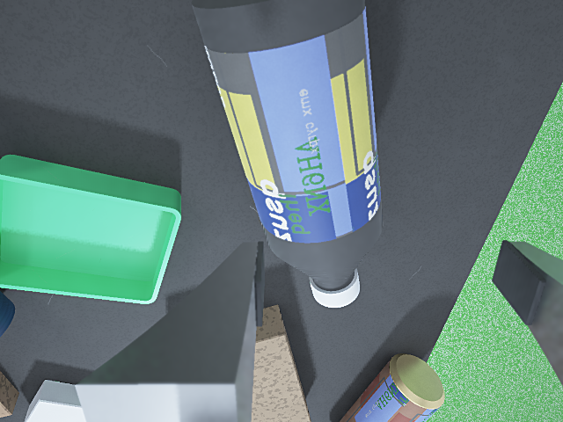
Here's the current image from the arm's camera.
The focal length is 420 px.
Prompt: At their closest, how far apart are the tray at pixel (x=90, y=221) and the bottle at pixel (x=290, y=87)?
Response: 4 cm.

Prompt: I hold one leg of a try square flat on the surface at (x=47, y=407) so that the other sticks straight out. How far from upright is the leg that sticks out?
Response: 1°.

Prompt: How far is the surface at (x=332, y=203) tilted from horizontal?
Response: 2°.

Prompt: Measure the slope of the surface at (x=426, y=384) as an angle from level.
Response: 90°.

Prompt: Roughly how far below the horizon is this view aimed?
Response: 53°.

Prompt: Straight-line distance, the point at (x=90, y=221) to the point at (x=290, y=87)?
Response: 15 cm.

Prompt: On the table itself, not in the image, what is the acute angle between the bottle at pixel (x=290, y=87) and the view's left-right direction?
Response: 78°.

